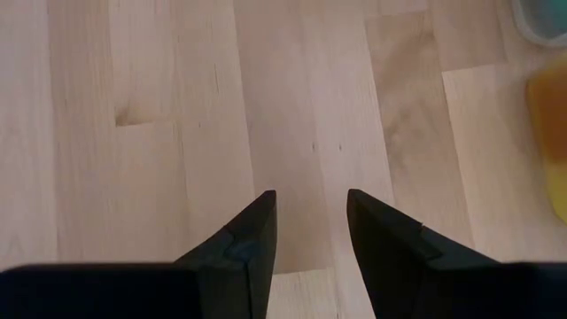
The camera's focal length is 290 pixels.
Camera-to-surface at column 19, row 162 range, in millimeters? No need to be exact.
around 204 mm
how far away is the surface at column 162, row 260 from the camera in this shot
Measure in millimeters. No need to be exact.
around 194 mm
How far back from the lens is the surface at column 31, row 101, in millimeters? No need to be exact.
around 207 mm
distance camera the surface at column 109, row 50
Measure in millimeters. No need to be exact.
around 209 mm
